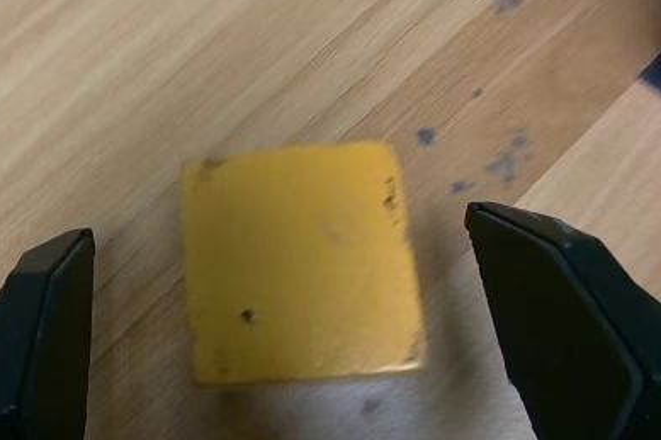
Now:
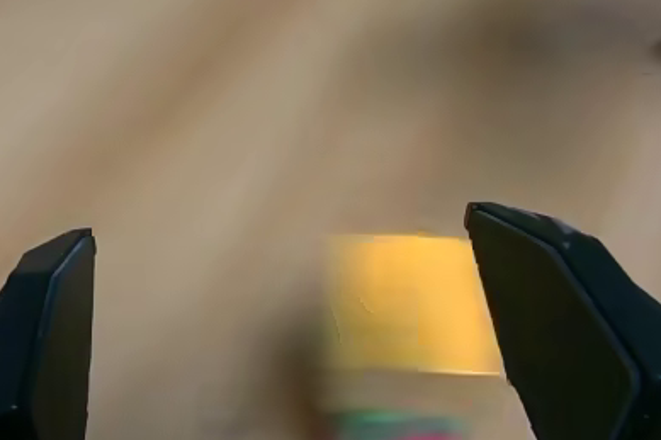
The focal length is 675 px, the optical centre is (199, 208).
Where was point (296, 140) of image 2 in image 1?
out of view
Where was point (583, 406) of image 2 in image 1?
on the gripper
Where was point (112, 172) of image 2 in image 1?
out of view
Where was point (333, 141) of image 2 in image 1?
out of view
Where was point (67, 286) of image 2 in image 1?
on the gripper
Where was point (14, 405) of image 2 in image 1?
on the gripper
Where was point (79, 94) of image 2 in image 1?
out of view
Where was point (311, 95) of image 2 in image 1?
out of view
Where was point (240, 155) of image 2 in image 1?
out of view
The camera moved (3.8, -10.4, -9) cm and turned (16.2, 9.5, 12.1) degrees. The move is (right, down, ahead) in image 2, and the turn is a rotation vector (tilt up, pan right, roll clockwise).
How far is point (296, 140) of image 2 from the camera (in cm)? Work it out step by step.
Match in image 1: out of view, so can't triangulate
Depth by eye ~ 35.4 cm
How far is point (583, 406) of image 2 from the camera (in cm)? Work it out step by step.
Match in image 1: it moves with the camera, so can't triangulate
Depth by eye ~ 8.8 cm
